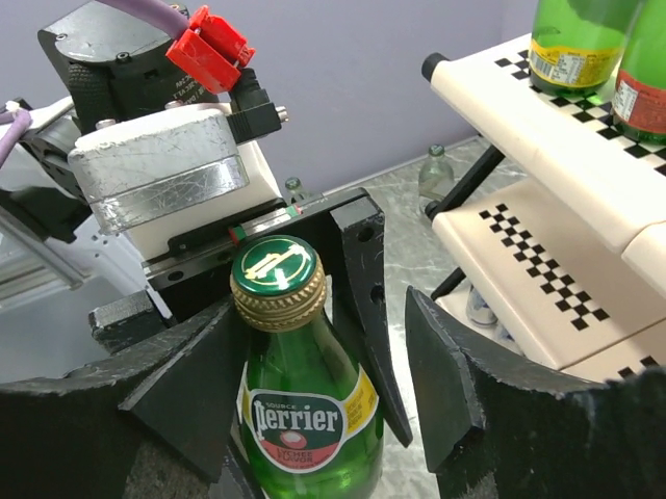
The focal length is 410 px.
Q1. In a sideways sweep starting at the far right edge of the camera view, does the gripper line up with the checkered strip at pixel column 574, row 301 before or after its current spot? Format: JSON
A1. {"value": "before"}

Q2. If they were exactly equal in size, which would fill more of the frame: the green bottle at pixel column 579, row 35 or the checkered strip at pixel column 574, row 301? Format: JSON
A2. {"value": "the green bottle"}

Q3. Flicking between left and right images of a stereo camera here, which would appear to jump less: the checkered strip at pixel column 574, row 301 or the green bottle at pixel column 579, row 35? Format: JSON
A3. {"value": "the checkered strip"}

